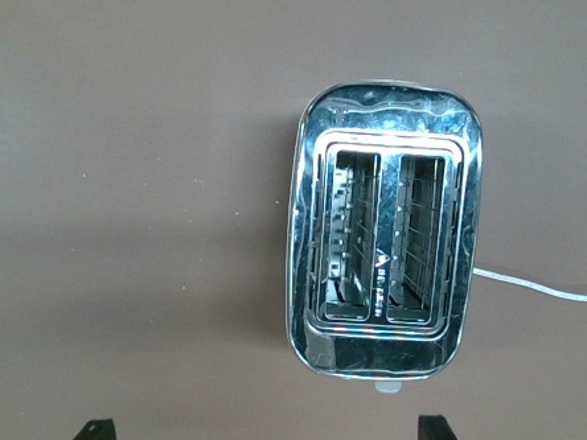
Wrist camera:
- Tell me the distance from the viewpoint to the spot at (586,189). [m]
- Estimated at 0.586 meters.
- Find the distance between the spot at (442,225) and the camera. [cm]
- Its depth is about 42.6 centimeters.
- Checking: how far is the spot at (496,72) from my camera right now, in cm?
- Roughly 57.6 centimeters.
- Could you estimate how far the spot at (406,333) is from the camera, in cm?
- I'd estimate 42.4 centimeters.
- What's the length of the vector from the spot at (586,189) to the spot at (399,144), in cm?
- About 31.2 centimeters, straight-line.
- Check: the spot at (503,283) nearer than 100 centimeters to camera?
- yes
